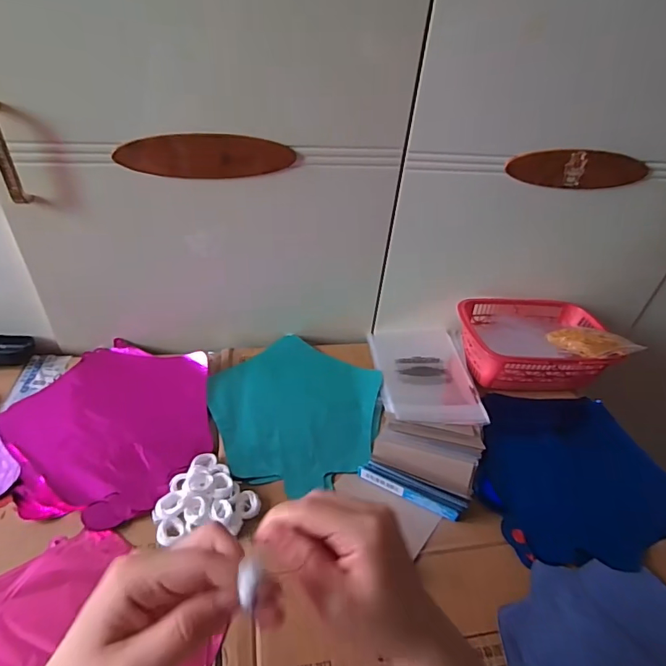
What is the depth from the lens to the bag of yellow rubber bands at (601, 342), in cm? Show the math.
Edge pixels: (547, 333), (643, 350)
Physical span across the line of sight ≈ 13.5 cm
Span in the image = sqrt((643 - 547)^2 + (350 - 333)^2) = 97 px
Focal length ≈ 460 px
Depth = focal length * physical span / span in the image = 460 * 13.5 / 97 = 64.0 cm
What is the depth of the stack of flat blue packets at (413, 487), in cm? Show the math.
Edge pixels: (361, 467), (463, 512)
Physical span across the line of sight ≈ 12.1 cm
Span in the image = sqrt((463 - 361)^2 + (512 - 467)^2) = 111 px
Depth = focal length * physical span / span in the image = 460 * 12.1 / 111 = 50.1 cm
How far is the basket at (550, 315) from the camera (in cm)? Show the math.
Edge pixels: (466, 357), (623, 357)
Physical span across the line of sight ≈ 23.4 cm
Span in the image = 623 - 466 = 157 px
Depth = focal length * physical span / span in the image = 460 * 23.4 / 157 = 68.6 cm
